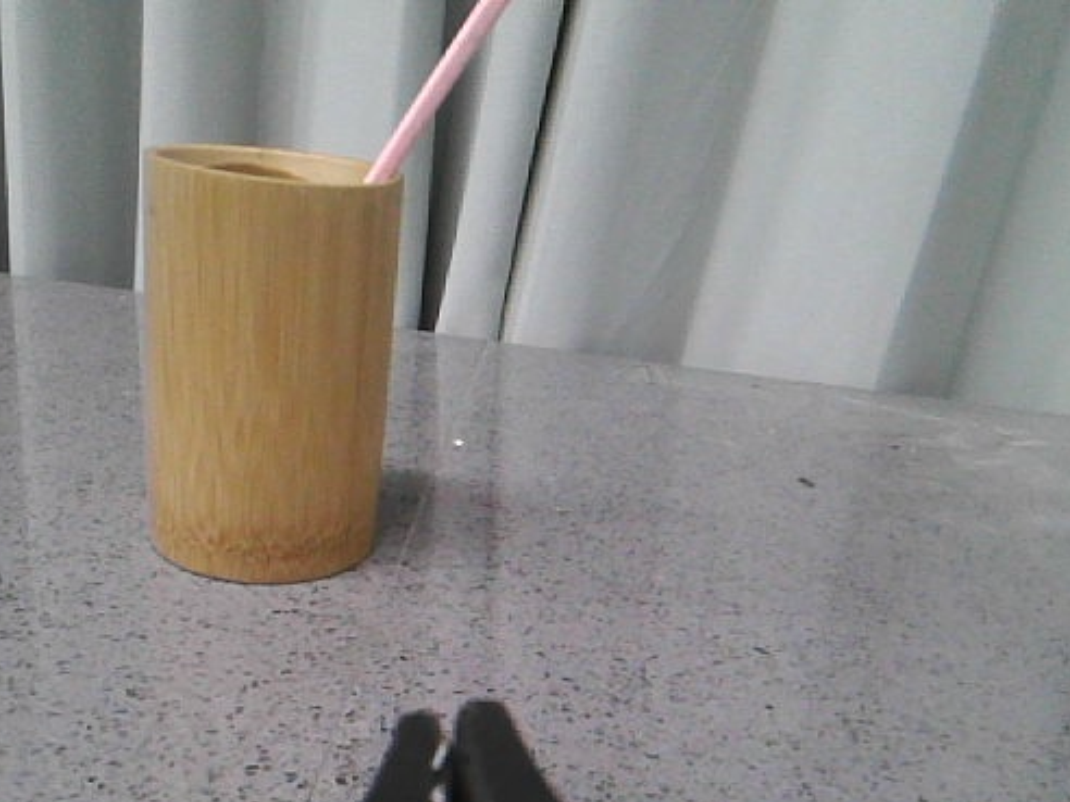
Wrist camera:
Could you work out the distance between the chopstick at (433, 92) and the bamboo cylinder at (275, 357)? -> about 9.8 centimetres
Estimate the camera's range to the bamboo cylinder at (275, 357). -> about 31.5 centimetres
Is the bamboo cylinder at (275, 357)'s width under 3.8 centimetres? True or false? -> false
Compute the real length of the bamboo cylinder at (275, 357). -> about 14.8 centimetres
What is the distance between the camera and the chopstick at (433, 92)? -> about 33.3 centimetres
